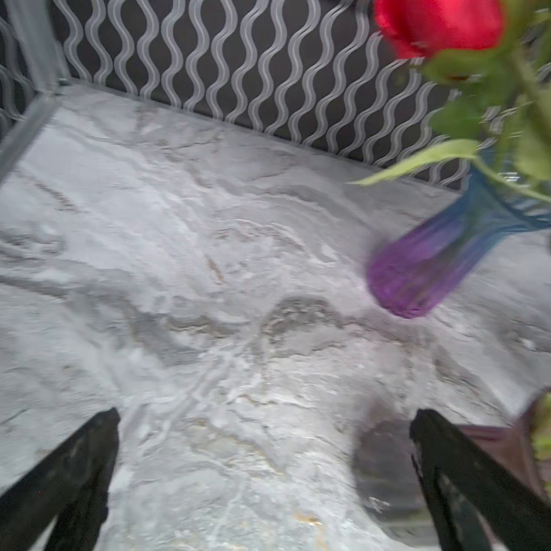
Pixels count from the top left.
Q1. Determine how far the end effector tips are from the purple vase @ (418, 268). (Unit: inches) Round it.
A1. 15

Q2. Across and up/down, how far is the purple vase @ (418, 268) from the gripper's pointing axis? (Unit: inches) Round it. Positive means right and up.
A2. [8, -4]

